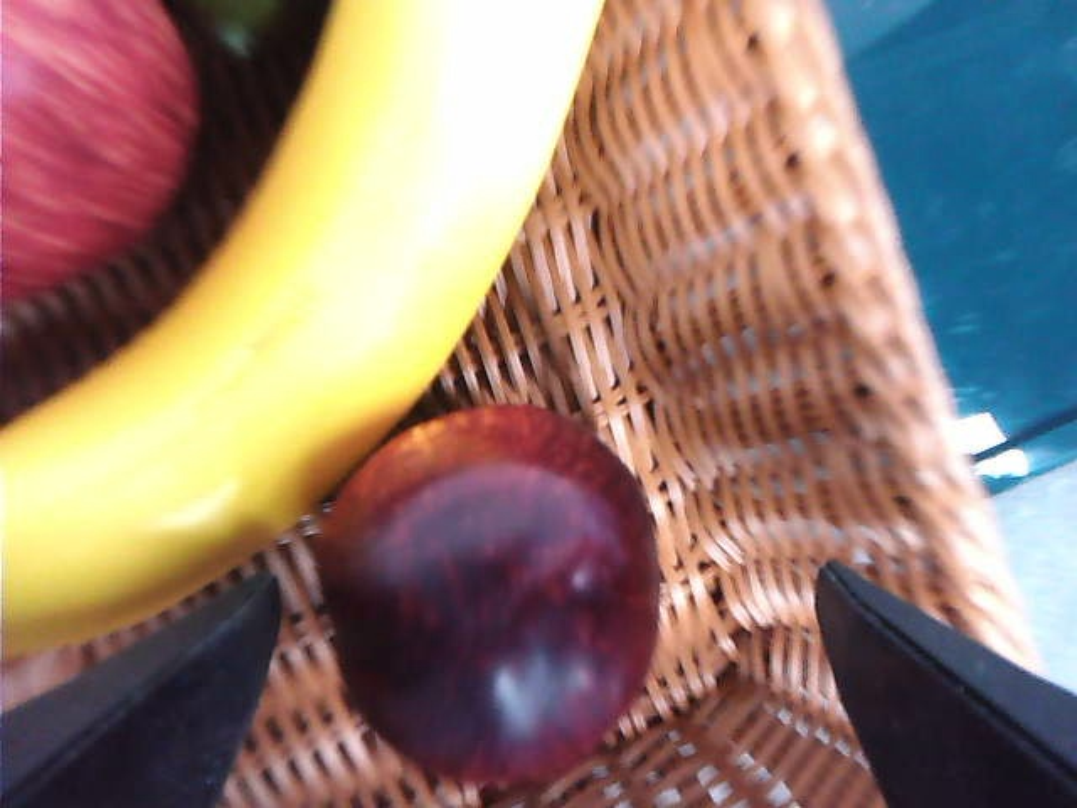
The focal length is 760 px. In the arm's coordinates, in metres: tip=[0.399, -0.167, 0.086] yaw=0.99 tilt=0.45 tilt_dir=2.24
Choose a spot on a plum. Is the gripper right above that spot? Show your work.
Plum: at (490, 590)
Going straight down, the gripper lands at: (557, 588)
Gap right in the image ≈ -0.011 m
Gap up in the image ≈ 0.002 m
Image right, in the arm's axes = (cos(yaw), sin(yaw)) = (cos(0.99), sin(0.99)) = (0.549, 0.836)
Image up, in the arm's axes = (-sin(yaw), cos(yaw)) = (-0.836, 0.549)
Move = gap right · image right + gap up · image up = -0.011 · (0.549, 0.836) + 0.002 · (-0.836, 0.549) = (-0.008, -0.008) m
Target = tip + move = (0.399, -0.167) + (-0.008, -0.008) = (0.391, -0.175) m
Length of the move = √((-0.008)² + (-0.008)²) = 0.011 m
Lined up (within 0.02 m)? 0.011 < 0.02, so yes
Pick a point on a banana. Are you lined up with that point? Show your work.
Banana: at (305, 337)
Going straight down, the gripper lands at: (557, 588)
Gap right in the image ≈ -0.040 m
Gap up in the image ≈ 0.041 m
Image right, in the arm's axes = (cos(yaw), sin(yaw)) = (cos(0.99), sin(0.99)) = (0.549, 0.836)
Image up, in the arm's axes = (-sin(yaw), cos(yaw)) = (-0.836, 0.549)
Move = gap right · image right + gap up · image up = -0.040 · (0.549, 0.836) + 0.041 · (-0.836, 0.549) = (-0.056, -0.011) m
Target = tip + move = (0.399, -0.167) + (-0.056, -0.011) = (0.343, -0.178) m
Length of the move = √((-0.056)² + (-0.011)²) = 0.057 m
Lined up (within 0.02 m)? 0.057 ≥ 0.02, so no
